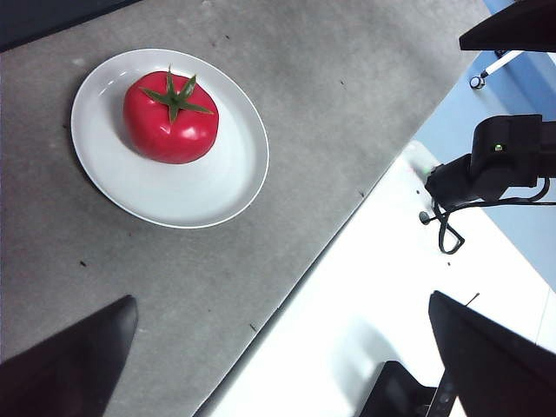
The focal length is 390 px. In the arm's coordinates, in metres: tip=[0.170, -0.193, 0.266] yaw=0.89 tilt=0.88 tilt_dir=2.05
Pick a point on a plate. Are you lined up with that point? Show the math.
Plate: at (201, 193)
Going straight down, the gripper lands at: (156, 359)
Offset right in the picture ≈ 0.022 m
Offset up in the picture ≈ 0.153 m
Picture right, in the arm's axes = (cos(yaw), sin(yaw)) = (cos(0.89), sin(0.89)) = (0.629, 0.777)
Picture up, in the arm's axes = (-sin(yaw), cos(yaw)) = (-0.777, 0.629)
Move = offset right × picture right + offset up × picture up = 0.022 × (0.629, 0.777) + 0.153 × (-0.777, 0.629) = (-0.105, 0.113) m
Target = tip + move = (0.170, -0.193) + (-0.105, 0.113) = (0.065, -0.080) m
Distance to move = √((-0.105)² + 0.113²) = 0.154 m
Lined up (within 0.02 m)? 0.154 ≥ 0.02, so no
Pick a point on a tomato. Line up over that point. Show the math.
Tomato: at (170, 115)
Going straight down, the gripper lands at: (156, 359)
Offset right in the picture ≈ -0.025 m (measured parallel to the ground, though from here the point appears right of the landing spot)
Offset up in the picture ≈ 0.186 m
Picture right, in the arm's axes = (cos(yaw), sin(yaw)) = (cos(0.89), sin(0.89)) = (0.629, 0.777)
Picture up, in the arm's axes = (-sin(yaw), cos(yaw)) = (-0.777, 0.629)
Move = offset right × picture right + offset up × picture up = -0.025 × (0.629, 0.777) + 0.186 × (-0.777, 0.629) = (-0.160, 0.098) m
Target = tip + move = (0.170, -0.193) + (-0.160, 0.098) = (0.010, -0.095) m
Distance to move = √((-0.160)² + 0.098²) = 0.188 m
Lined up to begin with (within 0.02 m)? 0.188 ≥ 0.02, so no
